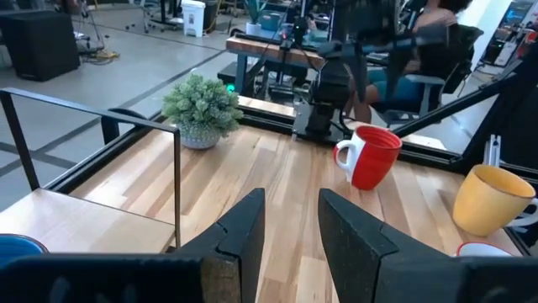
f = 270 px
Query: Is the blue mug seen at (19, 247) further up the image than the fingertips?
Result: no
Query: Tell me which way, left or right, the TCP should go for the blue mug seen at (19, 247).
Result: left
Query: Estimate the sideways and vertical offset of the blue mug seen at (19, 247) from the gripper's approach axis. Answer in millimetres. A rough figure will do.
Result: 172 mm left, then 60 mm down
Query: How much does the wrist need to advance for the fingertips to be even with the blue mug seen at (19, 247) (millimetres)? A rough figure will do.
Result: 46 mm
